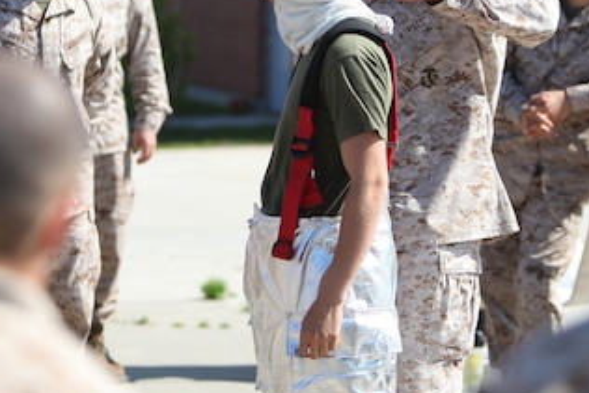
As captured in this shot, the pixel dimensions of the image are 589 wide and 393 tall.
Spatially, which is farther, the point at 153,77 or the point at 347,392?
the point at 153,77

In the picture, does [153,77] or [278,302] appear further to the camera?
[153,77]

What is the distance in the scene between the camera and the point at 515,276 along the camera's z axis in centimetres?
763

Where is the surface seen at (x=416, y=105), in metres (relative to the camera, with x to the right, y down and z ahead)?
(0.39, -0.29, 5.91)

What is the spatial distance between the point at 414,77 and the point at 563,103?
5.50ft

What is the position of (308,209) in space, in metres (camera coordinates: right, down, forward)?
(0.04, 0.03, 4.94)

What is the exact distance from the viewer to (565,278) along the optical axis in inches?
300

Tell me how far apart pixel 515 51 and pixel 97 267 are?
197 centimetres

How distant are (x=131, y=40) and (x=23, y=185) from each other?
6.64m

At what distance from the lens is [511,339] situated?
7651 mm

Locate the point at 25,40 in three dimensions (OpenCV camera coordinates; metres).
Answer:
(-1.05, -0.61, 7.29)

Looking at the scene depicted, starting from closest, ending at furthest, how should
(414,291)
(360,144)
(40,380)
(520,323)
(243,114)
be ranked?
1. (40,380)
2. (360,144)
3. (414,291)
4. (520,323)
5. (243,114)

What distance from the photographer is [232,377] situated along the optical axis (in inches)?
338

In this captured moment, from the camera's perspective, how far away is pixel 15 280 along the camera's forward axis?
2.32 m

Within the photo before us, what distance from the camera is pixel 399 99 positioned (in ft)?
19.5

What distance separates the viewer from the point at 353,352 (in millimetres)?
4856

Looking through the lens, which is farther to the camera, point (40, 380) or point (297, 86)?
point (297, 86)

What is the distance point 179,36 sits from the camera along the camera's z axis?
56.9 ft

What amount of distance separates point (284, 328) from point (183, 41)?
12.7 m

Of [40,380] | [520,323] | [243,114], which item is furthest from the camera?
[243,114]

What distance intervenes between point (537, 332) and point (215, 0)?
42.8ft

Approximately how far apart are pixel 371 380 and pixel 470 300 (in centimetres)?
104

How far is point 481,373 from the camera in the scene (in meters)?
8.19
